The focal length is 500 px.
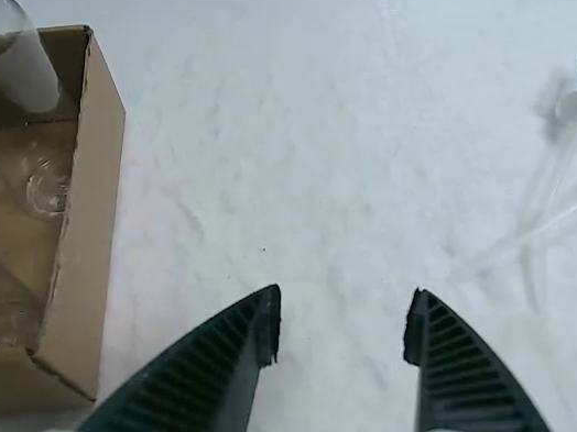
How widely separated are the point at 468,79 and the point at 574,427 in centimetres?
19.7

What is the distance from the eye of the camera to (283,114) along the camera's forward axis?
0.936 feet

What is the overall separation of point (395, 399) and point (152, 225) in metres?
0.138

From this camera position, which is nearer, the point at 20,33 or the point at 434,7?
the point at 20,33

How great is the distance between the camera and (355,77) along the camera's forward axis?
0.300m

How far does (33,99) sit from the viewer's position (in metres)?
0.206

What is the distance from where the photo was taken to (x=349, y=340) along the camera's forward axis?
0.671 ft

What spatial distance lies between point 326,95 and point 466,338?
208mm

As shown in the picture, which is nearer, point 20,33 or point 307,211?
point 20,33

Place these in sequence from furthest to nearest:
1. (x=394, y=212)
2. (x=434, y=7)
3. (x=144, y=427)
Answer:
(x=434, y=7), (x=394, y=212), (x=144, y=427)

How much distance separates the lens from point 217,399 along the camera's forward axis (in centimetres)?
9.3

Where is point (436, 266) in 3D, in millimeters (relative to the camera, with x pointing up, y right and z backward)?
(-23, 67, -222)

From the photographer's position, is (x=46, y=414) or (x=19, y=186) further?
(x=19, y=186)

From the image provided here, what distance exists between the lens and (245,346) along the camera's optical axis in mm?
111

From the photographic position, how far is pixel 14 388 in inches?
6.55

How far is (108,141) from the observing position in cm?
25.0

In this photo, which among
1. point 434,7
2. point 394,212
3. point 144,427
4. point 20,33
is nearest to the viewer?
point 144,427

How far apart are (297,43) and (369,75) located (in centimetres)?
5.4

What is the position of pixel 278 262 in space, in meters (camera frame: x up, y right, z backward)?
(-0.021, -0.005, -0.228)

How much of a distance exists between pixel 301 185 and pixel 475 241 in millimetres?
89

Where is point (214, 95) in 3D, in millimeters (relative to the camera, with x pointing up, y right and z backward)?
(72, -44, -299)

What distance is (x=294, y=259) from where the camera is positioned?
229 millimetres

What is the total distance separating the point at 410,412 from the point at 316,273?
71mm
